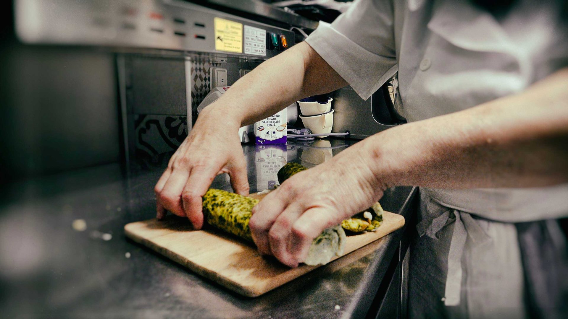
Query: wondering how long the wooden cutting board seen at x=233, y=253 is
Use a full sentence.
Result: The maximum extent of the wooden cutting board seen at x=233, y=253 is roughly 33.4 cm.
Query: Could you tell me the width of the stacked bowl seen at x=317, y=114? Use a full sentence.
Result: The real-world width of the stacked bowl seen at x=317, y=114 is close to 10.3 cm.
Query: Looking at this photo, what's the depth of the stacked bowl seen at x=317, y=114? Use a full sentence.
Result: The camera sees the stacked bowl seen at x=317, y=114 at a depth of 141.3 cm.
